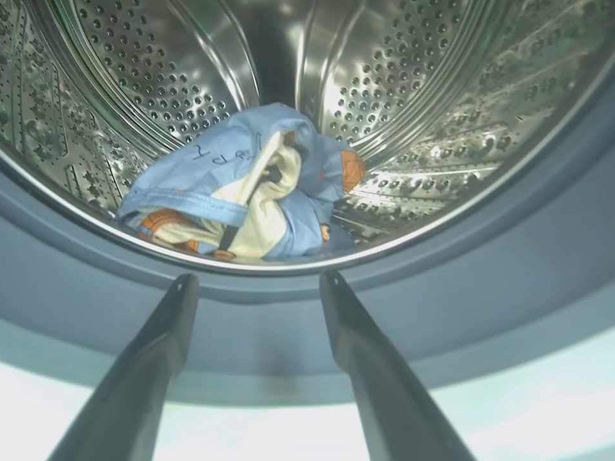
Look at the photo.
[request] Depth to the point at x=219, y=391, please. Measure in metres.
[reply] 0.140
[request] Check whether the distance from the camera to the point at x=571, y=336 is below 0.063 meters. Reply YES or NO.
[reply] NO
[request] Checking: how far is the clothes at x=243, y=180 from my camera right now in metres?
[reply] 0.189
[request] How much distance separates the camera from the point at x=123, y=246 in metres?
[reply] 0.169
[request] So how much further back is the point at x=253, y=37 than the point at x=314, y=371, then in metres?
[reply] 0.215
[request] How far apart, point to point, are the point at x=219, y=391 and the clothes at x=243, y=180 in metres?
[reply] 0.118
[request] In three-dimensional space, how far apart are the point at x=253, y=37 and the point at x=290, y=388 in metres?
[reply] 0.370
